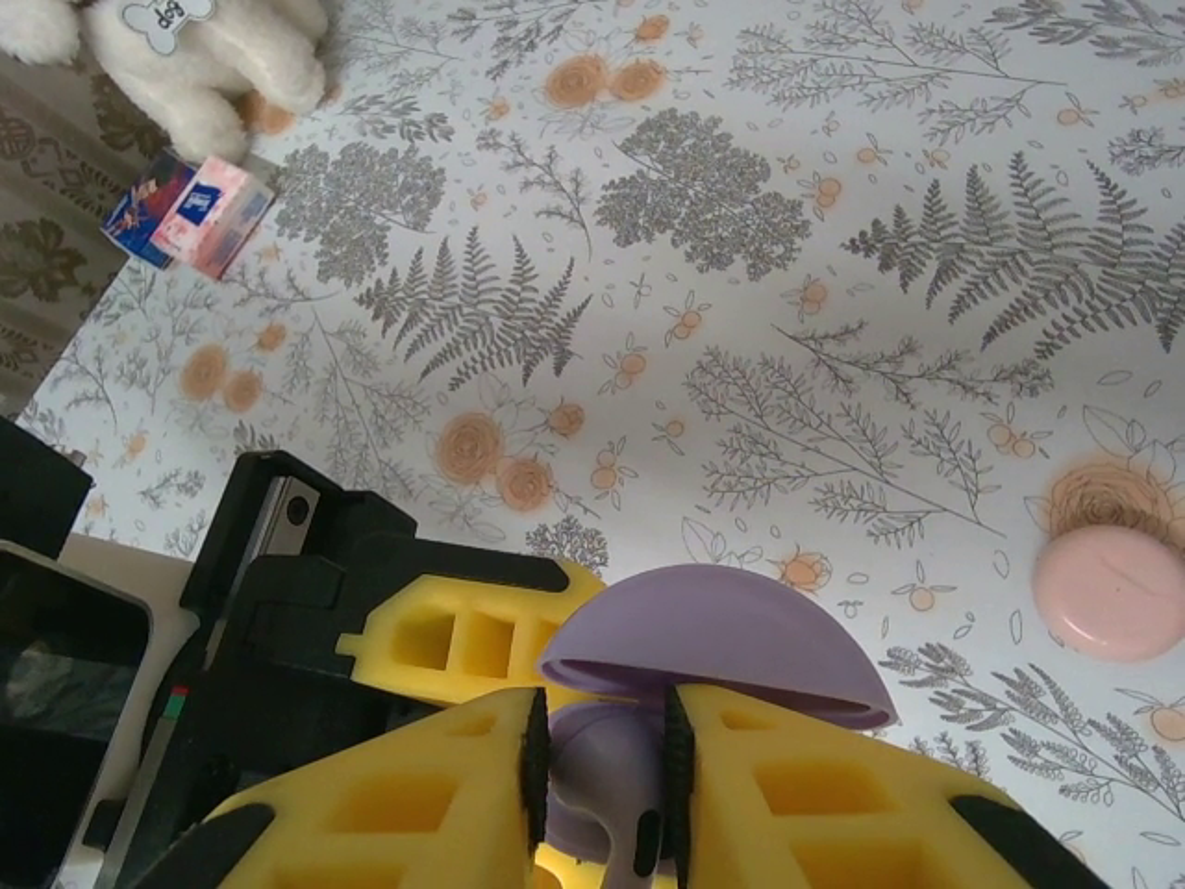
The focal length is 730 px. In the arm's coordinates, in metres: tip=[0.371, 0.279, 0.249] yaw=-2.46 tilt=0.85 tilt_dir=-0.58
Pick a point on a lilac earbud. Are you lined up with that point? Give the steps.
Lilac earbud: pixel (621, 788)
Going straight down, the gripper lands at: (607, 719)
Gap right in the picture ≈ 0.002 m
Gap up in the picture ≈ -0.008 m
Picture right, in the arm's axes = (cos(yaw), sin(yaw)) = (cos(-2.46), sin(-2.46)) = (-0.777, -0.630)
Picture up, in the arm's axes = (-sin(yaw), cos(yaw)) = (0.630, -0.777)
Move = gap right × picture right + gap up × picture up = 0.002 × (-0.777, -0.630) + (-0.008) × (0.630, -0.777) = (-0.007, 0.005) m
Goal = tip + move = (0.371, 0.279) + (-0.007, 0.005) = (0.364, 0.284) m
Distance to move = √((-0.007)² + 0.005²) = 0.009 m
Lined up (within 0.02 m)? 0.009 < 0.02, so yes
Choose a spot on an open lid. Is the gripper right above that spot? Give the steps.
Open lid: pixel (711, 649)
Going straight down, the gripper lands at: (607, 719)
Gap right in the picture ≈ 0.015 m
Gap up in the picture ≈ 0.009 m
Picture right, in the arm's axes = (cos(yaw), sin(yaw)) = (cos(-2.46), sin(-2.46)) = (-0.777, -0.630)
Picture up, in the arm's axes = (-sin(yaw), cos(yaw)) = (0.630, -0.777)
Move = gap right × picture right + gap up × picture up = 0.015 × (-0.777, -0.630) + 0.009 × (0.630, -0.777) = (-0.006, -0.016) m
Goal = tip + move = (0.371, 0.279) + (-0.006, -0.016) = (0.365, 0.263) m
Distance to move = √((-0.006)² + (-0.016)²) = 0.017 m
Lined up (within 0.02 m)? 0.017 < 0.02, so yes
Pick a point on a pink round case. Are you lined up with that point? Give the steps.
Pink round case: pixel (1108, 589)
Going straight down, the gripper lands at: (607, 719)
Gap right in the picture ≈ 0.120 m
Gap up in the picture ≈ 0.040 m
Picture right, in the arm's axes = (cos(yaw), sin(yaw)) = (cos(-2.46), sin(-2.46)) = (-0.777, -0.630)
Picture up, in the arm's axes = (-sin(yaw), cos(yaw)) = (0.630, -0.777)
Move = gap right × picture right + gap up × picture up = 0.120 × (-0.777, -0.630) + 0.040 × (0.630, -0.777) = (-0.068, -0.107) m
Goal = tip + move = (0.371, 0.279) + (-0.068, -0.107) = (0.303, 0.172) m
Distance to move = √((-0.068)² + (-0.107)²) = 0.127 m
Lined up (within 0.02 m)? 0.127 ≥ 0.02, so no
